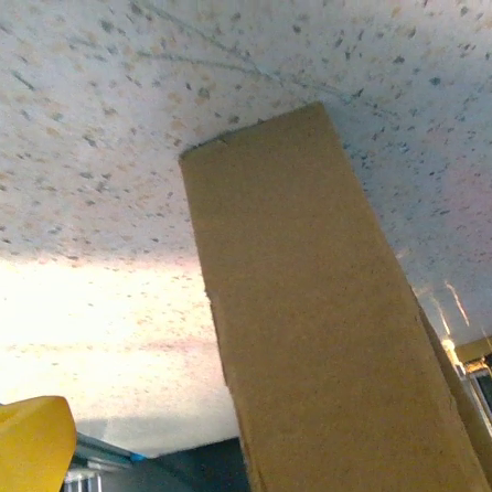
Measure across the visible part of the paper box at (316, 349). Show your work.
Actual size ≈ 5.2 cm
Edge pixels: (225, 380), (424, 314)
Size in pixels = √((424 − 225)² + (380 − 314)²) = 210 px
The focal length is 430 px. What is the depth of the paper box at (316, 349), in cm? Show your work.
Distance = focal length × actual size / size in pixels = 430 × 5.2 / 210 = 10.6 cm
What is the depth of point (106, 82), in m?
0.113
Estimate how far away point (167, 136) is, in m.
0.134
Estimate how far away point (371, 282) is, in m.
0.110
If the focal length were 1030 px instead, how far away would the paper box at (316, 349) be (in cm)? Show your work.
Distance = focal length × actual size / size in pixels = 1030 × 5.2 / 210 = 25.5 cm
